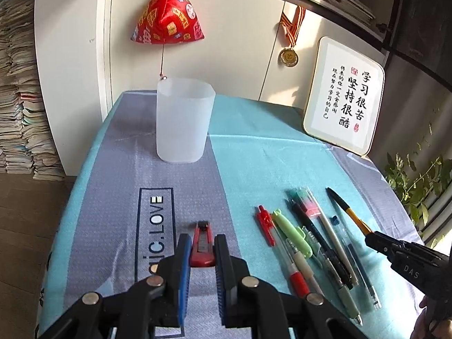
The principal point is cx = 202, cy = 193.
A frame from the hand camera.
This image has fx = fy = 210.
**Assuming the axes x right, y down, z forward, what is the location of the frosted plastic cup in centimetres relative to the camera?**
(-2.3, -9.3, 21.1)

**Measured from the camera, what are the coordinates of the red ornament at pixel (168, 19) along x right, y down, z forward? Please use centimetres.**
(-8.2, -37.7, 35.7)

